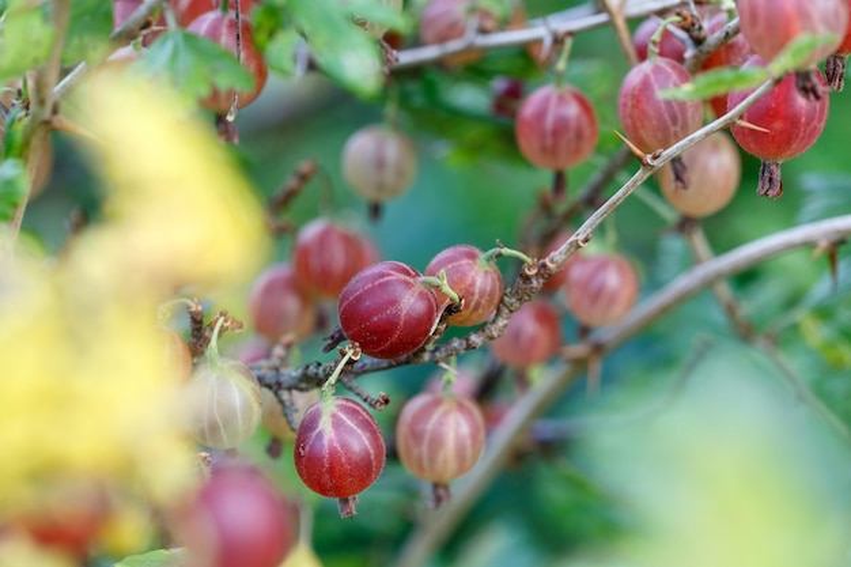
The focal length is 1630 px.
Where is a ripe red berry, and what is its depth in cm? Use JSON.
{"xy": [779, 127], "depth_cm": 31.0}
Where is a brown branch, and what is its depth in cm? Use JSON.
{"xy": [521, 283], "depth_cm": 30.8}
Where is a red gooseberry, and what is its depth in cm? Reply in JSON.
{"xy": [339, 450], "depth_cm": 30.1}
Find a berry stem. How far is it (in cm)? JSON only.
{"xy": [215, 344], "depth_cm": 31.2}
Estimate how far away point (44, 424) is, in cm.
23.1
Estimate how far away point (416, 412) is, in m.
0.35
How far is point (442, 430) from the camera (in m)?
0.35
